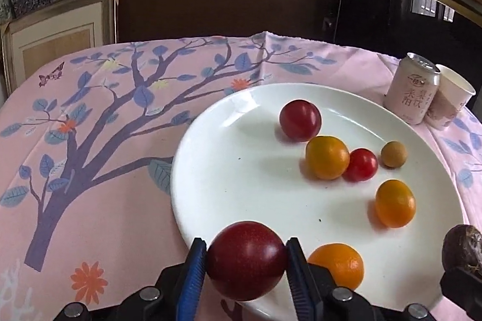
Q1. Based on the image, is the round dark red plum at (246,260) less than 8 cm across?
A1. Yes

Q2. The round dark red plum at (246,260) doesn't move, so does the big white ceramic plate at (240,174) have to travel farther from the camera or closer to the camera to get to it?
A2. Closer

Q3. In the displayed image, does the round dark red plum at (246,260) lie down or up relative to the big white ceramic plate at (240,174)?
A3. Down

